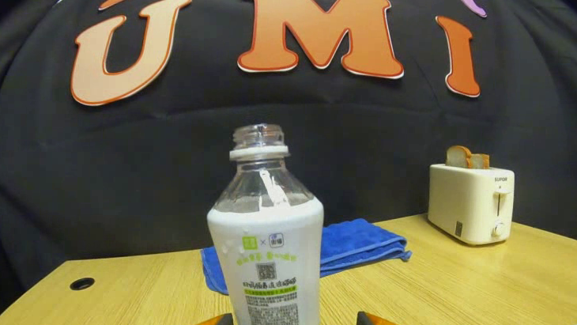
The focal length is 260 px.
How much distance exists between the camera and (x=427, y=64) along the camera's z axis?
0.539 m

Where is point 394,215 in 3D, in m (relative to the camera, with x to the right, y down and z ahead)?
(0.265, 0.141, 0.580)

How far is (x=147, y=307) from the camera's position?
25.5cm

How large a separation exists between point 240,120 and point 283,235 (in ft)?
1.282

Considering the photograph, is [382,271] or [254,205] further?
[382,271]

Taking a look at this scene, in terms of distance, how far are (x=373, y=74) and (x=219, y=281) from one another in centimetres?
53.9

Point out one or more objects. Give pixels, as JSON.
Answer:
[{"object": "water bottle", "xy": [269, 280]}]

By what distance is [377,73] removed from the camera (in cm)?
50.8

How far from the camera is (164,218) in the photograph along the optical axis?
17.72 inches

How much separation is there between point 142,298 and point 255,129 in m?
0.346

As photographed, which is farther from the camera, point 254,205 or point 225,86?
point 225,86

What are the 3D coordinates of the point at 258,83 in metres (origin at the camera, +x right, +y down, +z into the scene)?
(-0.057, -0.173, 0.459)

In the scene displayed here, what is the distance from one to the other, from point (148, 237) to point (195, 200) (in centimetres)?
14.2

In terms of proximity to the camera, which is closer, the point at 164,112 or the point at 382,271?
the point at 382,271

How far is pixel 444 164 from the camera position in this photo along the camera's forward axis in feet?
1.762

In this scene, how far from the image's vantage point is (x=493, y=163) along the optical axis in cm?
58.4

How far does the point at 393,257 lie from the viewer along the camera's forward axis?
36.7 cm

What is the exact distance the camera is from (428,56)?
533 mm
